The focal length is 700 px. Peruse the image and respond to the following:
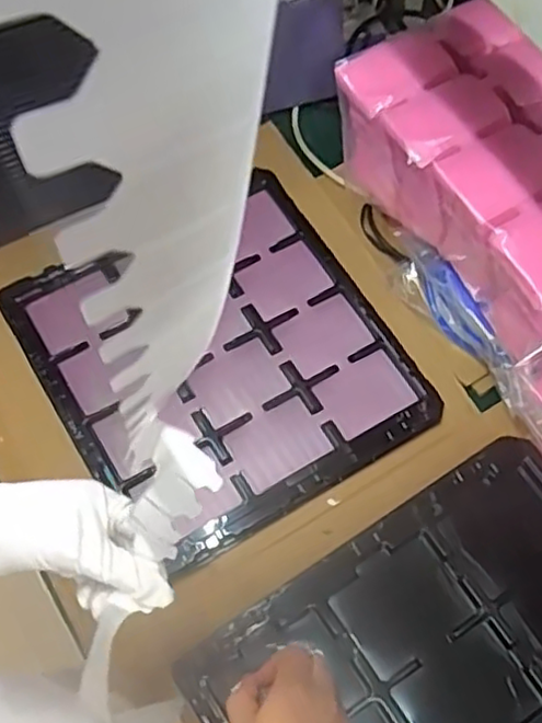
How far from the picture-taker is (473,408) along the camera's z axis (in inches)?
28.08

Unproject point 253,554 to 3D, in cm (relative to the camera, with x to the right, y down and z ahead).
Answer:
(-1.6, 18.5, 66.1)

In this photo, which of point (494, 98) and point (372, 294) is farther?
point (372, 294)

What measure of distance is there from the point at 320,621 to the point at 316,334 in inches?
13.15

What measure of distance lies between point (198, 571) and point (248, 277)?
12.84 inches

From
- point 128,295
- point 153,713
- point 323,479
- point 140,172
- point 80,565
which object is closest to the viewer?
point 140,172

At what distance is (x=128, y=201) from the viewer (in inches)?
3.78

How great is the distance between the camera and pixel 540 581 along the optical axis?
0.521 meters

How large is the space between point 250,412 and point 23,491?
0.304 meters

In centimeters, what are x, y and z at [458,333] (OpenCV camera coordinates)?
(19.4, -2.8, 72.1)

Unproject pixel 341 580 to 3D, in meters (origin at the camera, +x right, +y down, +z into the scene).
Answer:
(0.054, 0.170, 0.529)

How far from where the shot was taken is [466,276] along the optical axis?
2.179ft

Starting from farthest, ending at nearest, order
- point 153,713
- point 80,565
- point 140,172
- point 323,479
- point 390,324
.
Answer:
1. point 390,324
2. point 323,479
3. point 153,713
4. point 80,565
5. point 140,172

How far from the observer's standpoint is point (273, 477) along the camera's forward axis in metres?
0.693

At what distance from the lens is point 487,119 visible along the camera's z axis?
0.611 m

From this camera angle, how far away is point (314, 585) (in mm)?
525

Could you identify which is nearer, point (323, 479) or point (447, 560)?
point (447, 560)

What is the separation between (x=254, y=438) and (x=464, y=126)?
0.346m

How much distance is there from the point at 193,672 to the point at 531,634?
257mm

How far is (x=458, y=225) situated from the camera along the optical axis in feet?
2.011

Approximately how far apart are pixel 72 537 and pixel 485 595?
306mm

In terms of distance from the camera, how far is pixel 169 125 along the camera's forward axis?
0.088m
